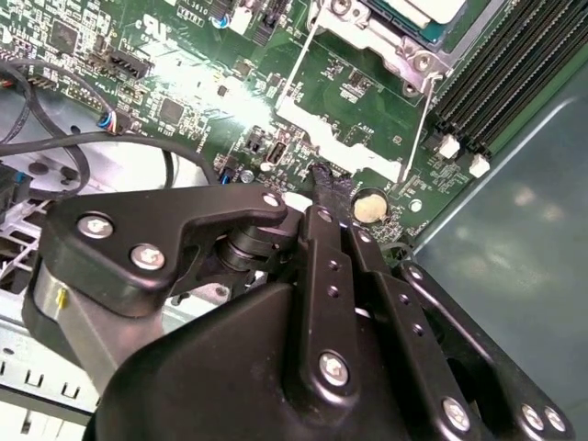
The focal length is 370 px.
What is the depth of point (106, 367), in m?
0.062
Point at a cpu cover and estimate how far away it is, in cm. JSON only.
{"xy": [344, 148], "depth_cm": 20.0}
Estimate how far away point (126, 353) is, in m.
0.063
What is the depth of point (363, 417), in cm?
6.5
